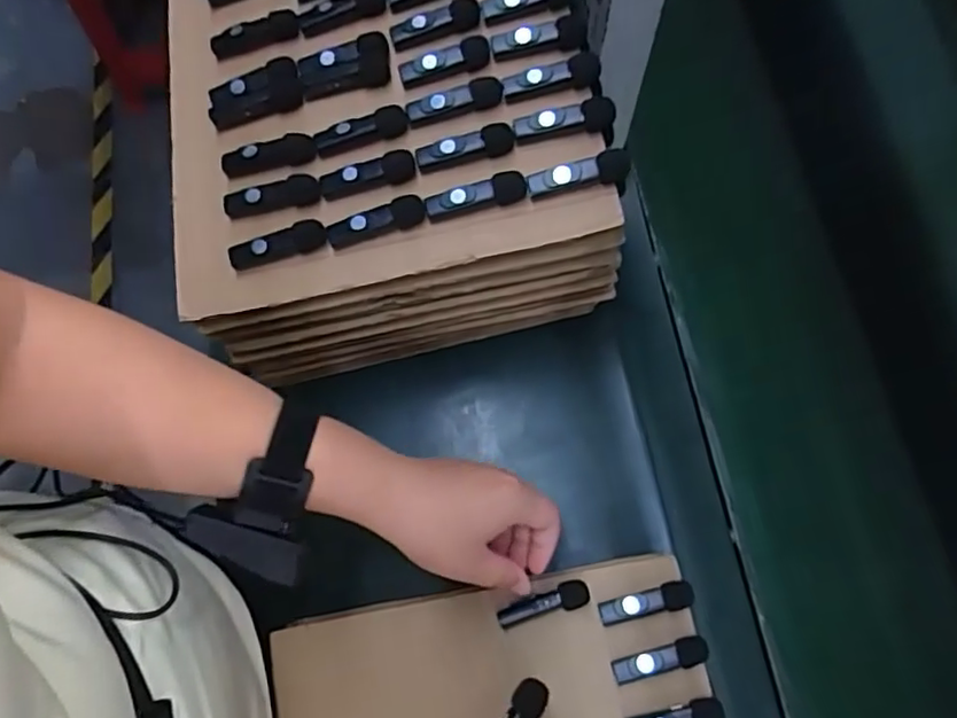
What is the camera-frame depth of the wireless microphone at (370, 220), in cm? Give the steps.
Opposite edges: (328, 238), (425, 206)
Actual size across the line of sight ≈ 6.6 cm
Size in pixels = √((425 − 328)² + (238 − 206)²) = 102 px
Focal length ≈ 680 px
Distance = focal length × actual size / size in pixels = 680 × 6.6 / 102 = 44.0 cm
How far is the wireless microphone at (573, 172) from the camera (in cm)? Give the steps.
Opposite edges: (526, 180), (630, 165)
Actual size across the line of sight ≈ 6.6 cm
Size in pixels = √((630 − 526)² + (180 − 165)²) = 105 px
Distance = focal length × actual size / size in pixels = 680 × 6.6 / 105 = 42.7 cm
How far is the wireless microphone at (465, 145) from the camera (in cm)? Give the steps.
Opposite edges: (415, 160), (515, 135)
Actual size across the line of sight ≈ 6.6 cm
Size in pixels = √((515 − 415)² + (160 − 135)²) = 103 px
Distance = focal length × actual size / size in pixels = 680 × 6.6 / 103 = 43.6 cm
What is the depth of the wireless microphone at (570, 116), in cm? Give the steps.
Opposite edges: (512, 125), (615, 112)
Actual size across the line of sight ≈ 6.7 cm
Size in pixels = √((615 − 512)² + (125 − 112)²) = 104 px
Distance = focal length × actual size / size in pixels = 680 × 6.7 / 104 = 43.8 cm
